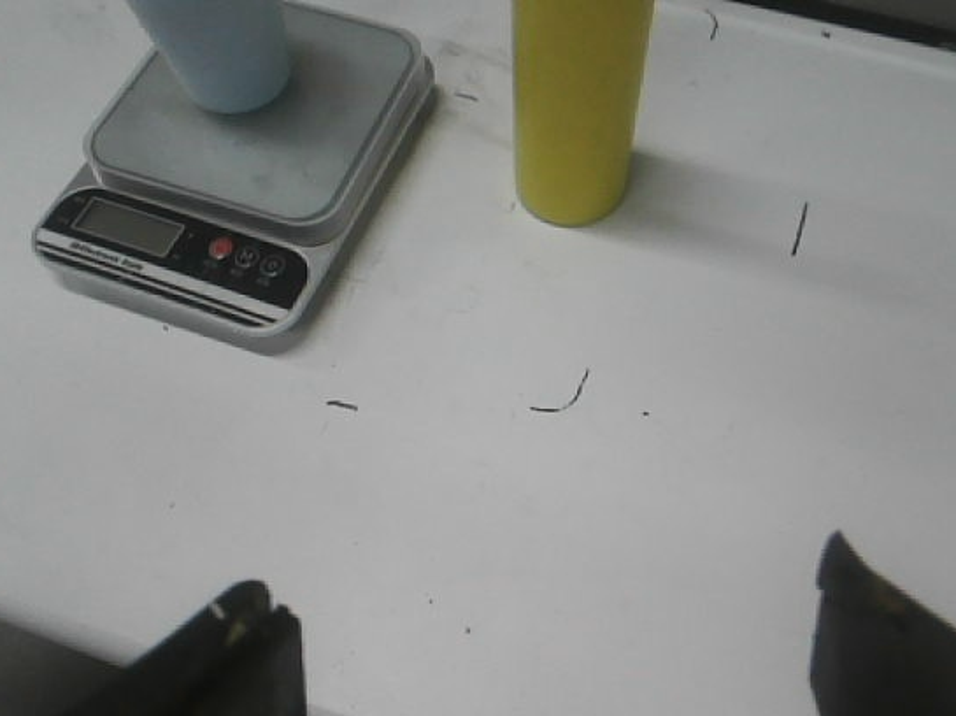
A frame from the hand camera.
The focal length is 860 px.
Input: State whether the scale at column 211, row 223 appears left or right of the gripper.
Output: left
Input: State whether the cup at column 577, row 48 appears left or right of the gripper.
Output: right
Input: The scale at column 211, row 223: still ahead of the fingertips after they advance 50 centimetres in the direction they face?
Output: No
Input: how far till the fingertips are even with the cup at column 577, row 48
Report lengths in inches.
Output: 12
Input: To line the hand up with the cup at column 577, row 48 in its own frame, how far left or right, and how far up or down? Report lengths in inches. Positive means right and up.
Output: 1, 3
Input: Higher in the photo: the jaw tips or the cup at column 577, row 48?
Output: The cup at column 577, row 48
